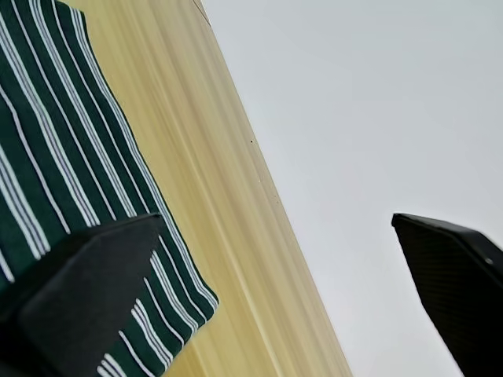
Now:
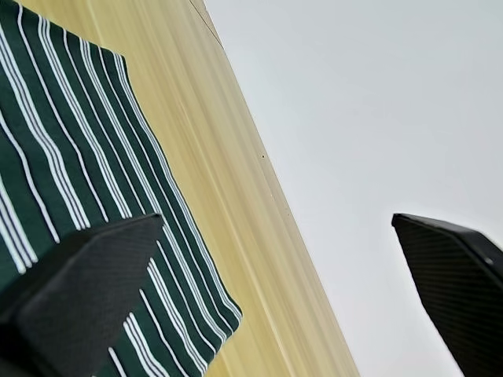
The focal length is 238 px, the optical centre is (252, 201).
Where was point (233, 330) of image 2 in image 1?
[207, 318]
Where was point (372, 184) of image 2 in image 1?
[360, 171]
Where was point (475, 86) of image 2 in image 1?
[467, 69]
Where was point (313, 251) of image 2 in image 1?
[299, 240]
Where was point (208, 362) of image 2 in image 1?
[174, 353]
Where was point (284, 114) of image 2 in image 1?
[271, 95]
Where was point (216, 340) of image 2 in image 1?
[185, 329]
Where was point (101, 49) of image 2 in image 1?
[55, 2]
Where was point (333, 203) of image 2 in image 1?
[320, 190]
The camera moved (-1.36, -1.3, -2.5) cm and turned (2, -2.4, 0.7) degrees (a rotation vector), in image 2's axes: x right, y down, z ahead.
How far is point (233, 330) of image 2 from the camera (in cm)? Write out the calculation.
Same point in image 1: (207, 318)
Lens distortion: small
With the camera's turn undone = (207, 318) rotated by (-2, 2.4, -0.7) degrees = (218, 328)
Disparity in x = 218 - 233 = -15 px
Pixels from centre = 218 - 252 = -34 px
Depth = (focal length · move right - pixels from centre · move ahead) / disparity = (238 · (-1.36) - (-34) · (-2.5)) / (-15) = (-323.68 - 85) / (-15) = -408.68 / (-15) = 27.2 cm
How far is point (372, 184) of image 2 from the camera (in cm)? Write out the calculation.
Same point in image 1: (360, 171)
Lens distortion: small
With the camera's turn undone = (360, 171) rotated by (-2, 2.4, -0.7) degrees = (371, 177)
Disparity in y = 177 - 184 = -7 px, too small to triangulate
Depth by eye ≈ 56.1 cm
